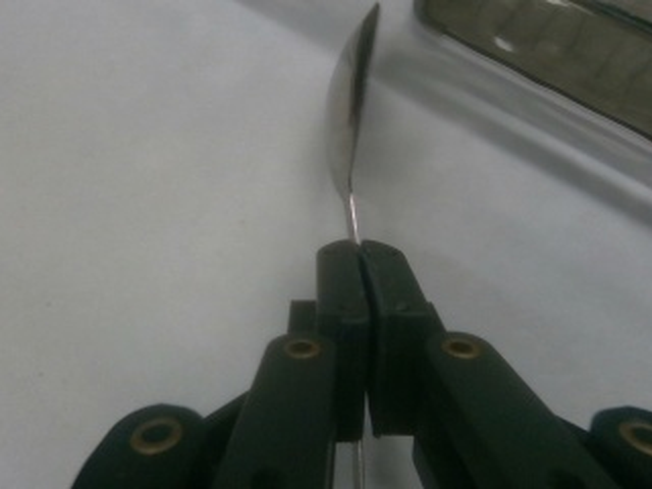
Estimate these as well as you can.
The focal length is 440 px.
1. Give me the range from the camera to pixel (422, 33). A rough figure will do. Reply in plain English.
15 centimeters from the camera.
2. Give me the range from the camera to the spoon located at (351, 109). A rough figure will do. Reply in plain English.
14 centimeters from the camera.
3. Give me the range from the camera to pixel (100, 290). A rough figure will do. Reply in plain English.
12 centimeters from the camera.
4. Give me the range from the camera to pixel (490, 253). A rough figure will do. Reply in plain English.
12 centimeters from the camera.
